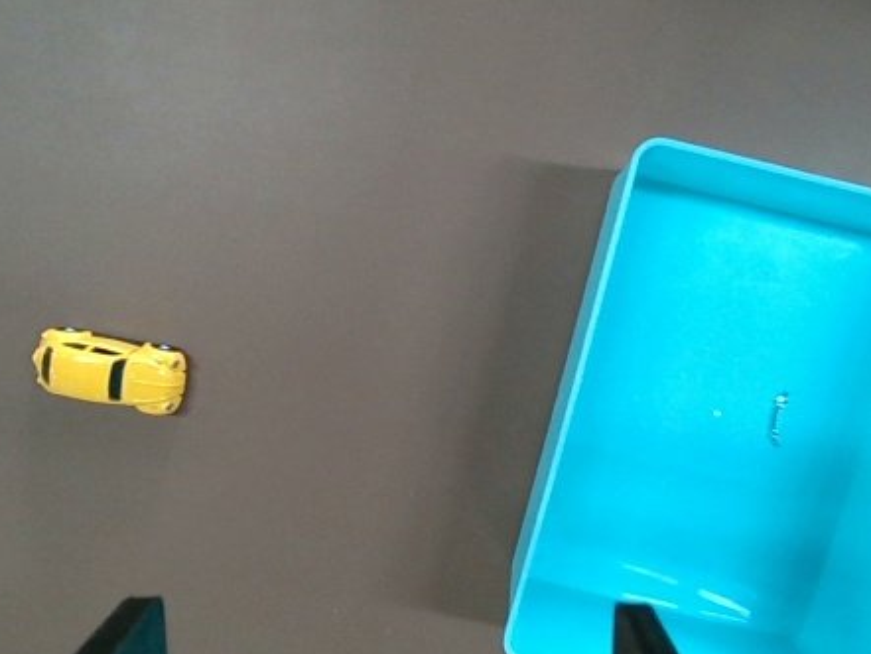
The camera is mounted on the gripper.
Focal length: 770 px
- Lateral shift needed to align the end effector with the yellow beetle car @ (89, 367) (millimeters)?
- Left: 226 mm.
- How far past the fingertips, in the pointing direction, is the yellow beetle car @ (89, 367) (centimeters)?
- Approximately 35.3 cm.
